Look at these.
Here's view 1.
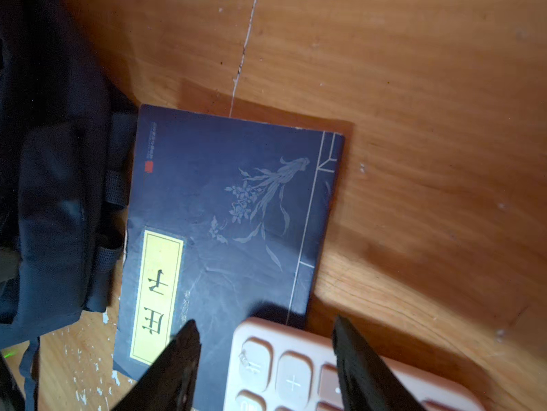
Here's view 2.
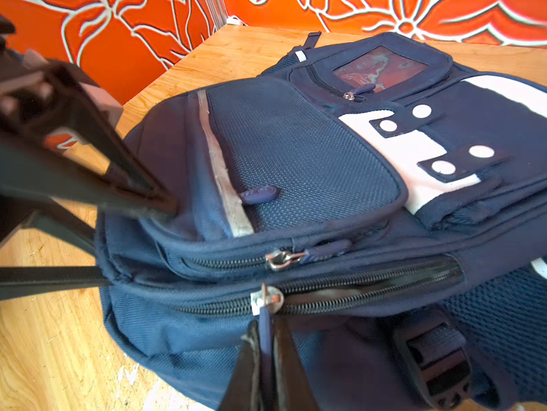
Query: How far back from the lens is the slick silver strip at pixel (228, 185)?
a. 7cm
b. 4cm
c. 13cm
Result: c.
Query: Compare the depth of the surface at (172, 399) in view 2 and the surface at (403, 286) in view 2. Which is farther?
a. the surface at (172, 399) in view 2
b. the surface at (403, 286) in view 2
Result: a.
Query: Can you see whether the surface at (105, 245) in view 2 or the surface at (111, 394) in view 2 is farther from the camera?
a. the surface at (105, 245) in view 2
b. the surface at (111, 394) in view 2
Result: b.
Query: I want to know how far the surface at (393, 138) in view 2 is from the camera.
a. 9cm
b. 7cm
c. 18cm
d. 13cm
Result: c.
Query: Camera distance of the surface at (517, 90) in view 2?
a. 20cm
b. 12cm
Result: a.
